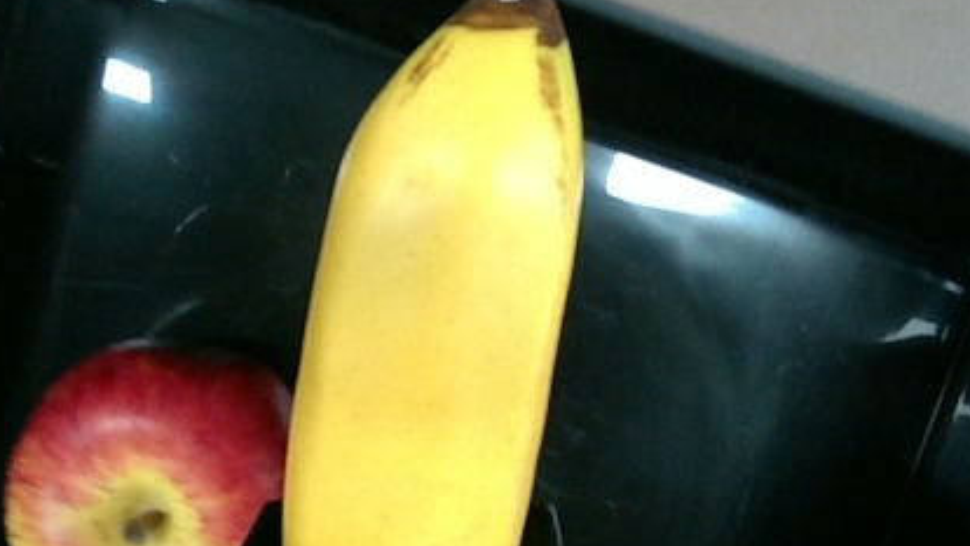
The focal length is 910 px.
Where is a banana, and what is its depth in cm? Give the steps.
Pixel: (446, 251)
Opposite edges: (301, 371), (546, 406)
Size in the image = √((546 - 301)² + (406 - 371)²) = 247 px
True size ≈ 3.5 cm
Distance from the camera = focal length · true size / size in the image = 910 · 3.5 / 247 = 12.9 cm
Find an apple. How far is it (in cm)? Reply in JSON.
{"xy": [144, 467], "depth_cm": 20.4}
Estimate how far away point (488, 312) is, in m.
0.120
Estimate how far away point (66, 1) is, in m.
0.256
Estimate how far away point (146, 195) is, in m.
0.260
